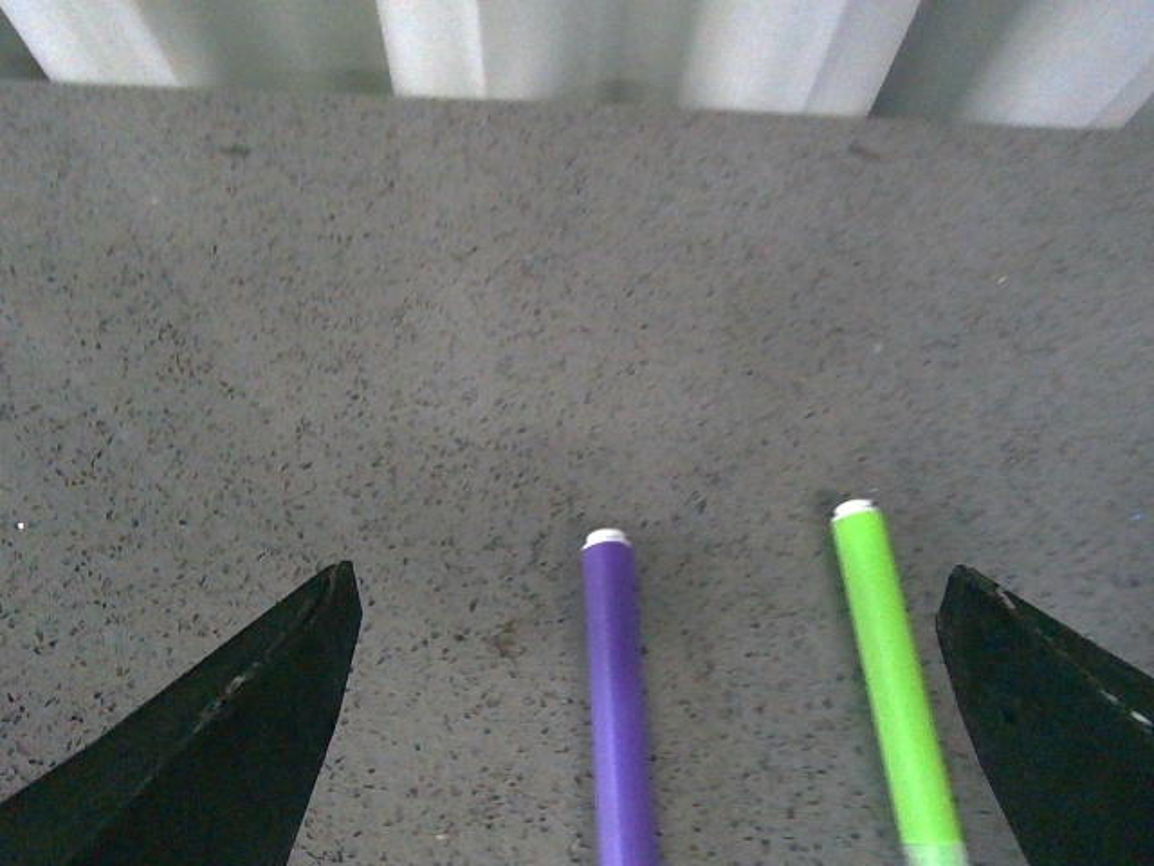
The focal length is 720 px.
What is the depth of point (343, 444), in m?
0.245
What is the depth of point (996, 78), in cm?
35.3
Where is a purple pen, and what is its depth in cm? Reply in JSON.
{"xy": [626, 834], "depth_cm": 18.4}
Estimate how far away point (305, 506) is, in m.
0.233
